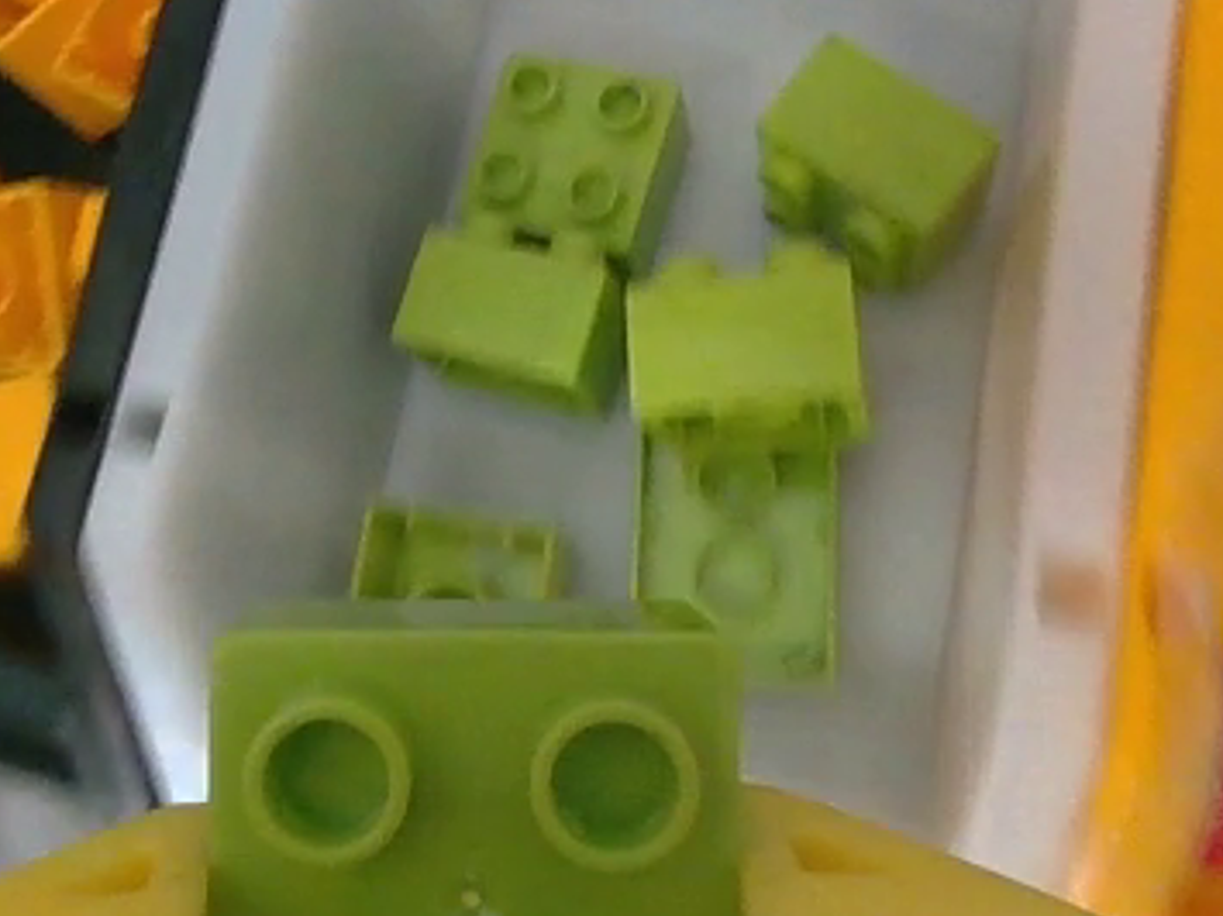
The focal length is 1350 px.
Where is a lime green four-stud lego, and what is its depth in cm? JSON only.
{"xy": [473, 800], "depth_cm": 7.7}
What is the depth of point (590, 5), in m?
0.257
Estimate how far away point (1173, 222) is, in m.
0.145
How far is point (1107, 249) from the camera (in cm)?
14.8
